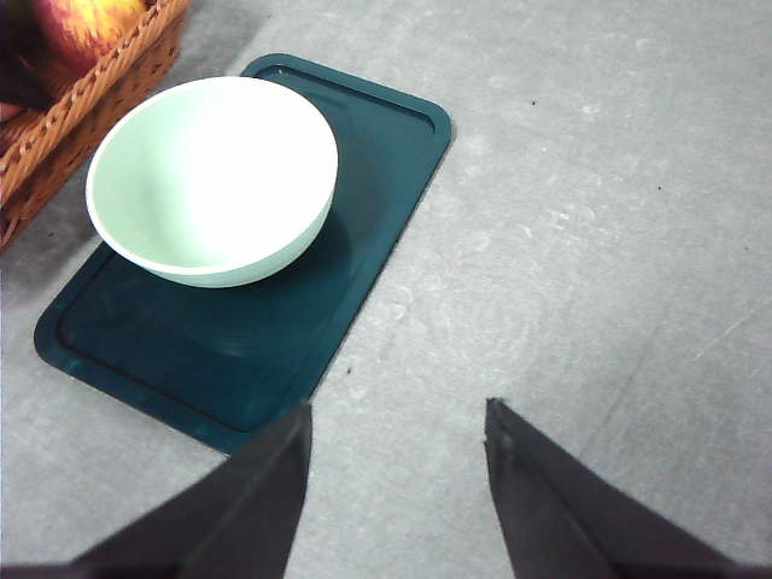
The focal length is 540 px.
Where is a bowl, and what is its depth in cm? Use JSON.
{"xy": [212, 182], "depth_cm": 34.4}
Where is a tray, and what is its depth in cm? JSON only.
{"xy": [362, 240], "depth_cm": 34.6}
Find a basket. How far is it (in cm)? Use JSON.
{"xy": [85, 98], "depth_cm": 32.4}
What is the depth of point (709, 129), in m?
0.390
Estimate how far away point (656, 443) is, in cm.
29.3
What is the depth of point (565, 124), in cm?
39.3
